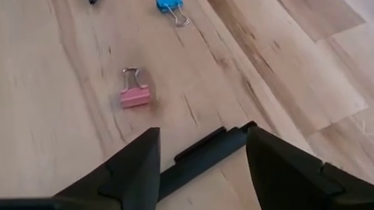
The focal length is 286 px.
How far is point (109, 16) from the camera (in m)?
0.185
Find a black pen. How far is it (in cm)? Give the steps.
Pixel: (202, 154)
Endpoints: (195, 143), (210, 167)
Size in the image = √((210 - 195)² + (167 - 143)²) = 28 px
Physical size ≈ 1.3 cm
Depth = focal length × physical size / size in the image = 286 × 1.3 / 28 = 13.3 cm
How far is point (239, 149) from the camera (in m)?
0.138
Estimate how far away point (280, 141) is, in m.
0.092
